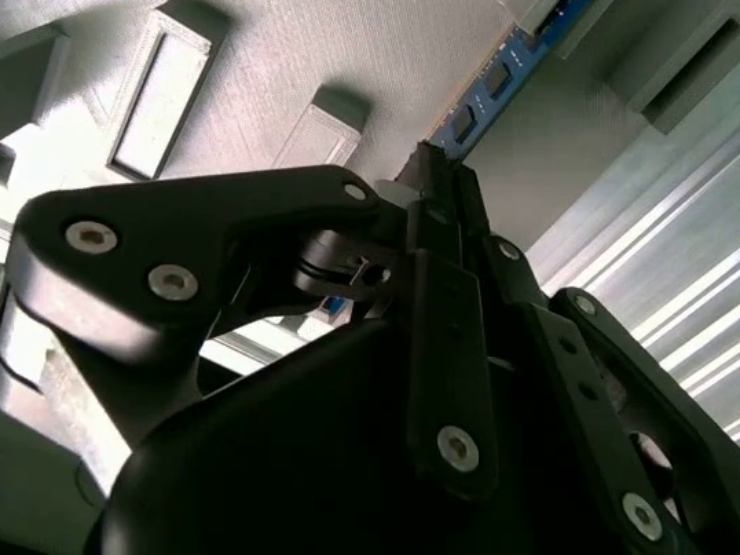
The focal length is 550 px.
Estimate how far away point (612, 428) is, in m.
0.080
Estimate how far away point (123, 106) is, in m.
0.155
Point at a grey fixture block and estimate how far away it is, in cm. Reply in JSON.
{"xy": [711, 25], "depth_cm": 12.8}
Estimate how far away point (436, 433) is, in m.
0.068
